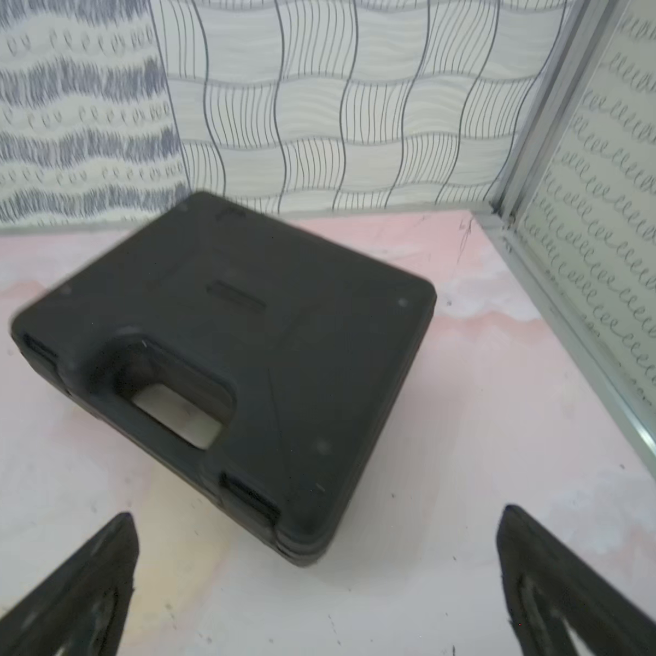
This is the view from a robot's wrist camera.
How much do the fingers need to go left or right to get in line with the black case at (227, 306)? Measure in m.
Left 0.057 m

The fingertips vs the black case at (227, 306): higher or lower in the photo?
Lower

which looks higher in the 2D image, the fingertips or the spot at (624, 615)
The fingertips

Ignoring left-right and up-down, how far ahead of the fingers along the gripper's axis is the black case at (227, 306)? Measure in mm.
156 mm

